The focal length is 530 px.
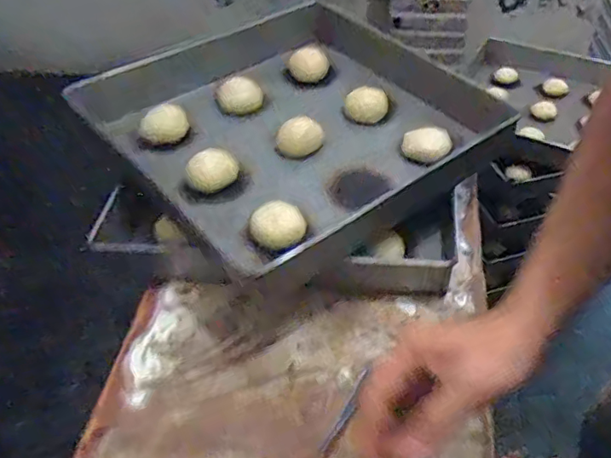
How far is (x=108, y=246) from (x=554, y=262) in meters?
0.476

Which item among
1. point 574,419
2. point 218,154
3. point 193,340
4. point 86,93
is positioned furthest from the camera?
point 86,93

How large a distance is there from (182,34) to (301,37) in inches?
8.56

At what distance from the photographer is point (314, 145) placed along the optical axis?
28.67 inches

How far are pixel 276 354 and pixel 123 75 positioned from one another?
44.2 cm

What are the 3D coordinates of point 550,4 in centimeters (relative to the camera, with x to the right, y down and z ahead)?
(61.6, -55.8, 134.6)

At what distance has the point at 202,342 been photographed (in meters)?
0.590

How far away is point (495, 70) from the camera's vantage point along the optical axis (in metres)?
1.279

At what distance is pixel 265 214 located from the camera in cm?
60.4

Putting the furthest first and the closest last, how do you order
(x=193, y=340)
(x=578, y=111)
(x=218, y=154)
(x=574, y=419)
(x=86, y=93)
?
(x=578, y=111)
(x=86, y=93)
(x=218, y=154)
(x=193, y=340)
(x=574, y=419)

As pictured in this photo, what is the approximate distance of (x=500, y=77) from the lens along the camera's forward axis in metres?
1.284

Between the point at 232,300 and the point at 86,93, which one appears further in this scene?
the point at 86,93

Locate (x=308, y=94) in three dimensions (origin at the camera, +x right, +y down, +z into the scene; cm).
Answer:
(0.9, -19.3, 81.8)

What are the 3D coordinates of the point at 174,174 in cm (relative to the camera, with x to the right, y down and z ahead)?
(-15.8, -6.3, 69.8)

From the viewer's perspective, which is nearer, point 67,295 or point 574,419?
point 574,419

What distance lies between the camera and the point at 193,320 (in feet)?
2.005

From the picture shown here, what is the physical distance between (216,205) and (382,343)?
24.6cm

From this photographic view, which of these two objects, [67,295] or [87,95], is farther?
[87,95]

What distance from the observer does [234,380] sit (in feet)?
1.814

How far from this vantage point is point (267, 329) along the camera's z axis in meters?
0.596

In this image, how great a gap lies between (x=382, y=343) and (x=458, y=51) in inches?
44.20

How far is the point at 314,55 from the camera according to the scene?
32.77 inches

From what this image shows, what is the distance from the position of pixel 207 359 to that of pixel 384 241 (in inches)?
9.59
